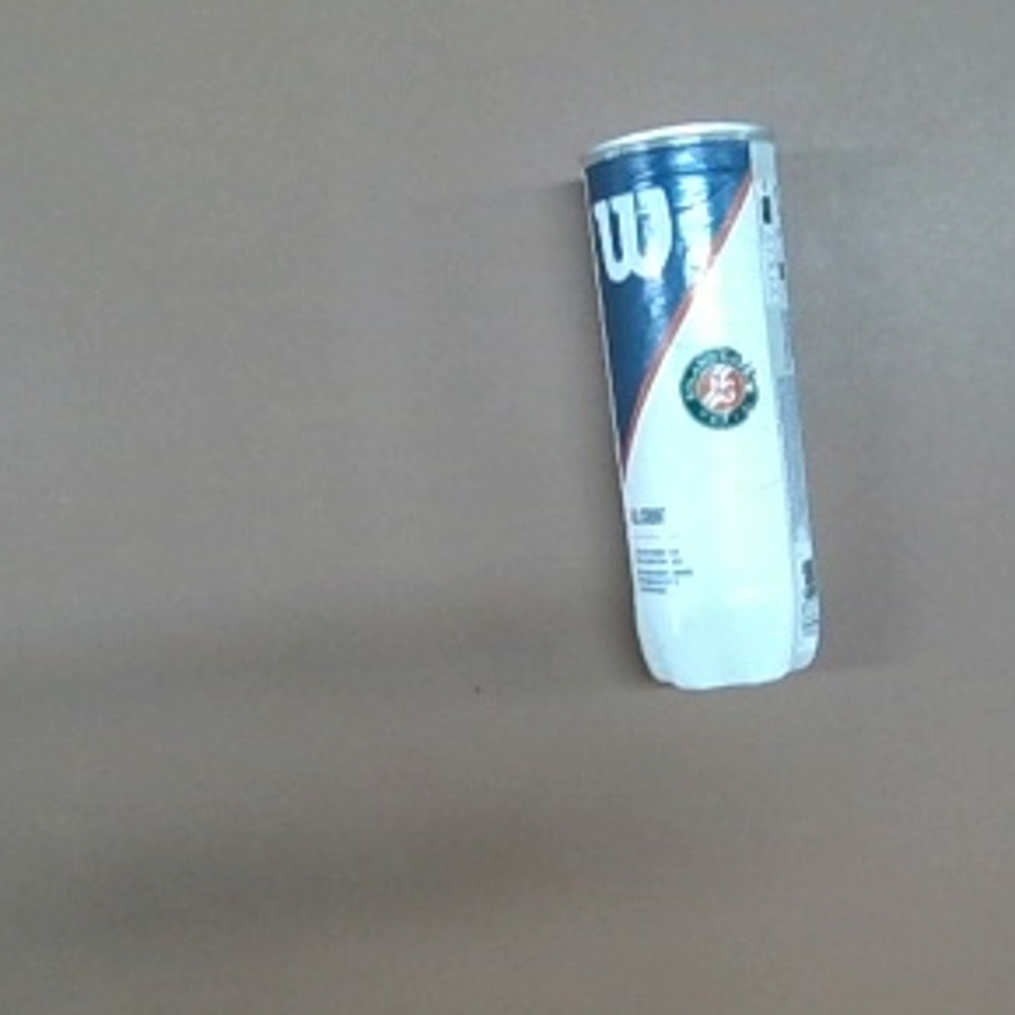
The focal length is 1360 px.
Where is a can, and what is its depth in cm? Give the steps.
Pixel: (687, 211)
Edge pixels: (676, 126), (734, 683)
Size in the image = √((734 − 676)² + (683 − 126)²) = 560 px
Actual size ≈ 20.7 cm
Depth = focal length × actual size ÷ size in the image = 1360 × 20.7 ÷ 560 = 50.3 cm
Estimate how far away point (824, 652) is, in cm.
59.7
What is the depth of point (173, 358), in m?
0.575
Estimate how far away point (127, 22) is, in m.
0.546
